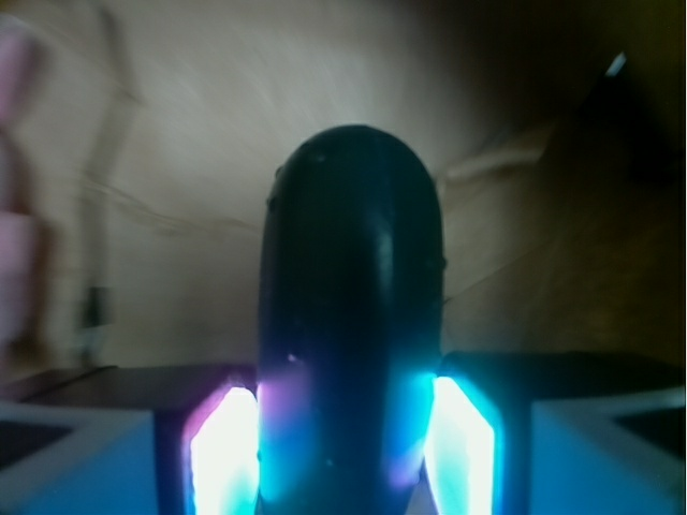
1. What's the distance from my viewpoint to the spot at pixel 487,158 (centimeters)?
approximately 11.2 centimeters
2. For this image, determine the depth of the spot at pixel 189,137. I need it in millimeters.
approximately 105 millimeters
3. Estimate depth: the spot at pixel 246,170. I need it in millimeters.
approximately 109 millimeters
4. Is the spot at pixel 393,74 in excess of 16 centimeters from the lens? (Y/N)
N
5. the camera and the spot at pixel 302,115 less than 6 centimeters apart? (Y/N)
N
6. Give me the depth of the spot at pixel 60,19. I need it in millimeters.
approximately 89 millimeters
